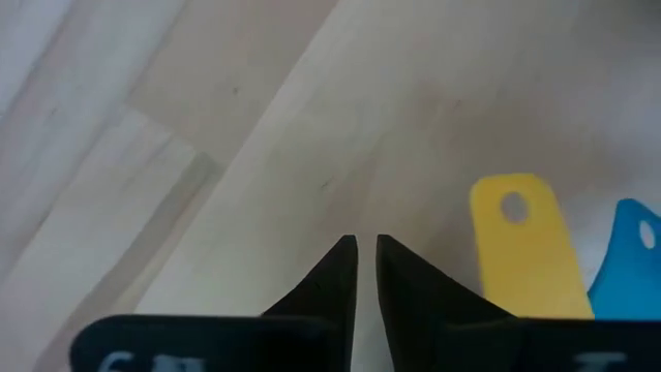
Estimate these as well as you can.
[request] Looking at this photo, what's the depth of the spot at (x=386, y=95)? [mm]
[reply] 147 millimeters
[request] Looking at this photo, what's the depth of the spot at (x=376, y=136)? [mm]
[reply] 148 millimeters
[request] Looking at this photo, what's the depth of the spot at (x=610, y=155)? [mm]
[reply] 165 millimeters
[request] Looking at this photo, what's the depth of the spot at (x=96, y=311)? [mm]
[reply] 137 millimeters
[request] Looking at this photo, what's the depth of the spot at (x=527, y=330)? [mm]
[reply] 35 millimeters
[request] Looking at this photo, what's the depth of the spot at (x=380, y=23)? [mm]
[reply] 145 millimeters
